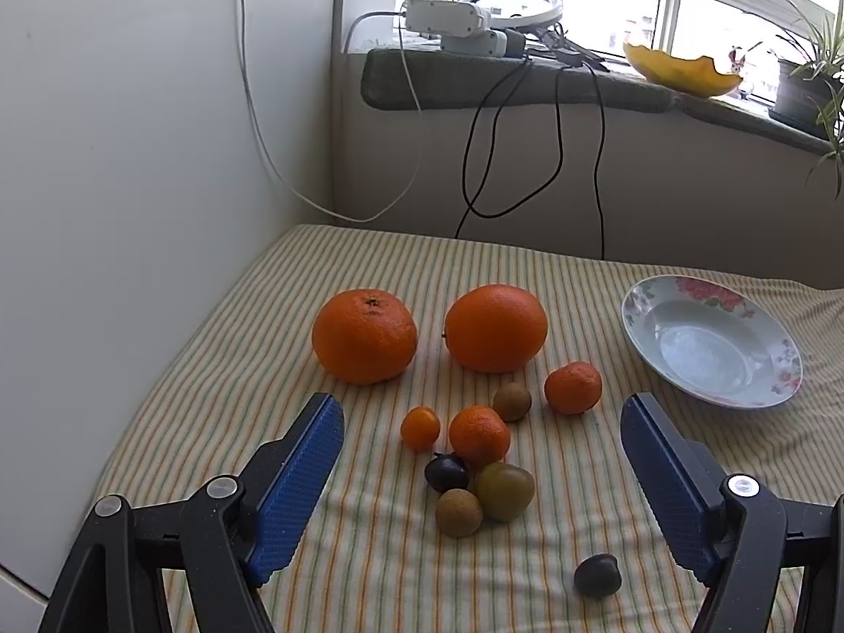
Operator: Along the viewing direction, how far away is the dark plum at pixel 447,471 (cm)?
Robot: 22.3 centimetres.
Operator: camera to the small mandarin at pixel 573,386 distance pls
Use cm.
Robot: 27.1 centimetres.
Operator: For this image, determine the depth of the brown round fruit at pixel 511,400. Use cm.
Robot: 27.4 centimetres.
Operator: How wide is the small mandarin at pixel 573,386 where the fingers would close on it (cm)?
Robot: 3.9 centimetres.
Operator: Which of the tiny orange fruit at pixel 419,427 and the greenish tomato at pixel 506,490 is at the front, depth-wise?
Robot: The greenish tomato.
